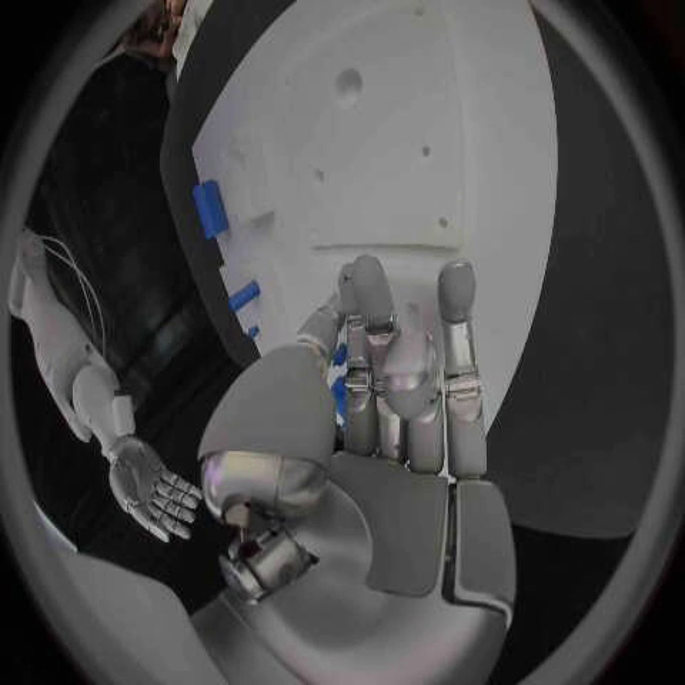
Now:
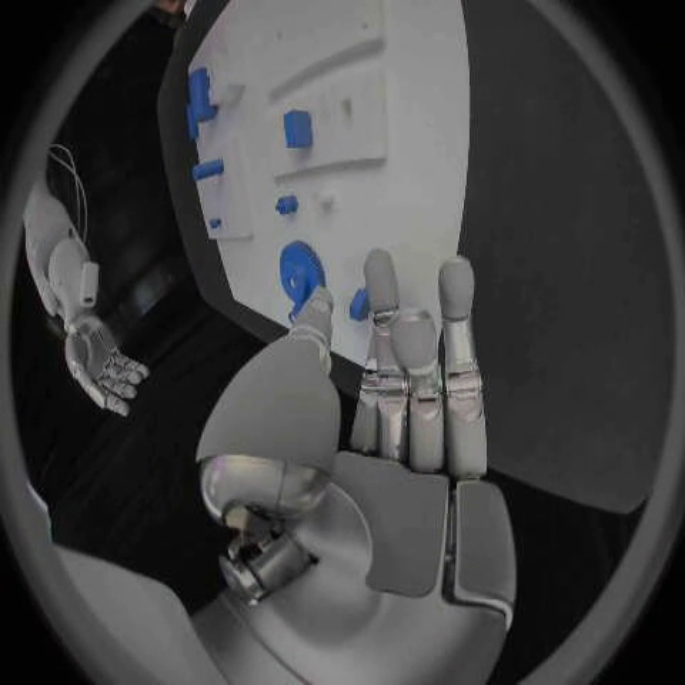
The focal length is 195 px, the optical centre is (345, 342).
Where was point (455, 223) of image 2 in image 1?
[499, 397]
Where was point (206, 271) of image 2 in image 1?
[235, 344]
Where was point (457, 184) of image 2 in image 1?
[506, 374]
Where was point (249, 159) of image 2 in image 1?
[288, 288]
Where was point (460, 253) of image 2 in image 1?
[498, 409]
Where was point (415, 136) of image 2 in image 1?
[479, 334]
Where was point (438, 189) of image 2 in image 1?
[490, 375]
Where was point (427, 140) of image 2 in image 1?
[488, 339]
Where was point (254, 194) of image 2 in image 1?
[298, 321]
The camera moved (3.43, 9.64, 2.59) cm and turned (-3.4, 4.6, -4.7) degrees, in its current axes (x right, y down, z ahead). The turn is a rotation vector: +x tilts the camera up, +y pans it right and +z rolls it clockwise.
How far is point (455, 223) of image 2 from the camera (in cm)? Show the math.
Same point in image 1: (499, 397)
Lens distortion: too large to triangulate
Depth by eye ≈ 10.3 cm
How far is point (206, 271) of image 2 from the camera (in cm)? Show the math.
Same point in image 1: (235, 344)
Lens distortion: too large to triangulate
Depth by eye ≈ 40.8 cm
